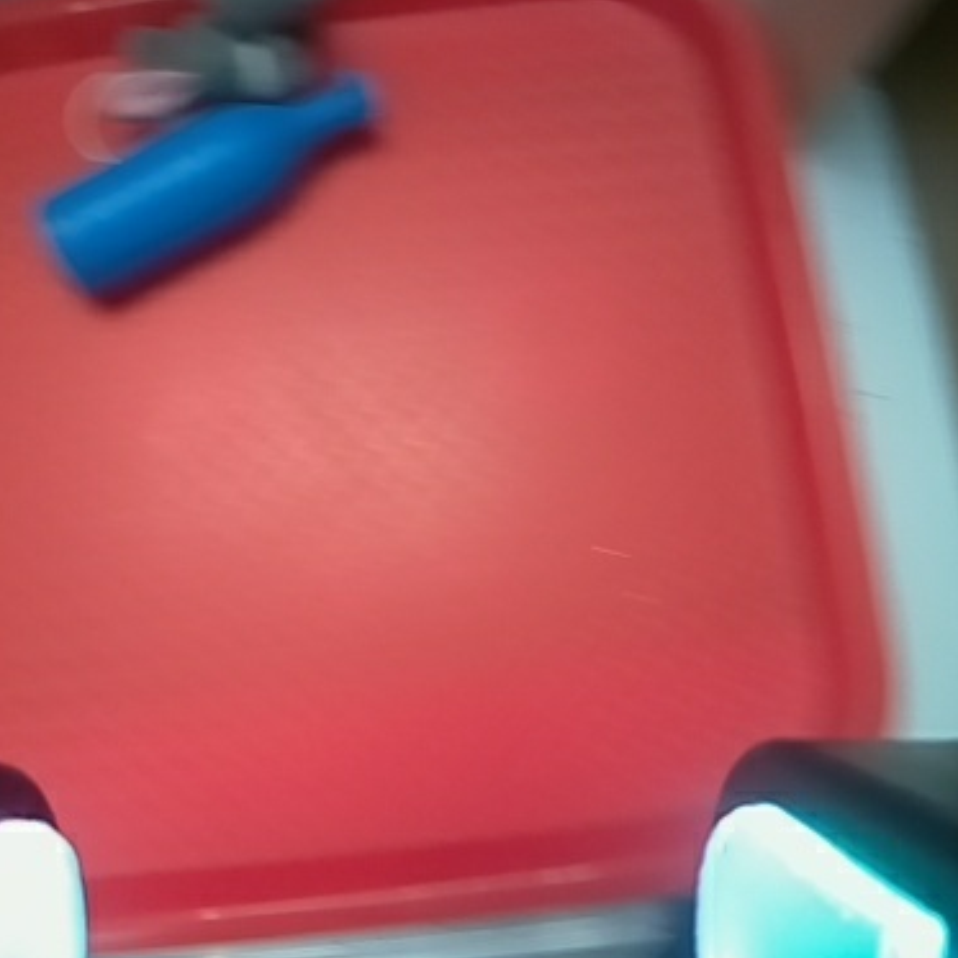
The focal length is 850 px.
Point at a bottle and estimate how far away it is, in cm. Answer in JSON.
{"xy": [204, 181], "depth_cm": 27.2}
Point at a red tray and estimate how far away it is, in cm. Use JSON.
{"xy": [381, 568], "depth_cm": 27.8}
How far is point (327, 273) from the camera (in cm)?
28.7
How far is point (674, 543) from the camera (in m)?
0.276
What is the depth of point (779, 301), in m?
0.275
